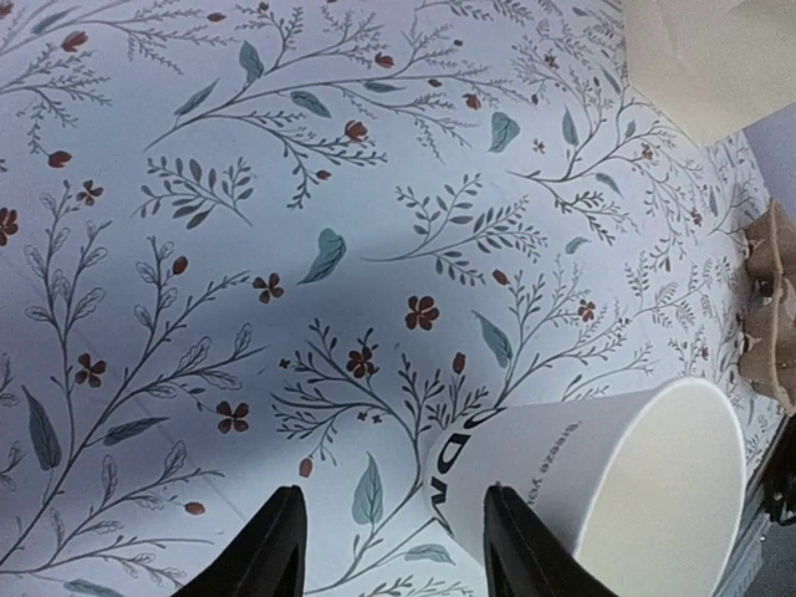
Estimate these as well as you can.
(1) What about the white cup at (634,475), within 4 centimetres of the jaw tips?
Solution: No
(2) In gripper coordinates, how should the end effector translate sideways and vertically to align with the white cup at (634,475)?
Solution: Right: 8.5 centimetres and down: 2.5 centimetres
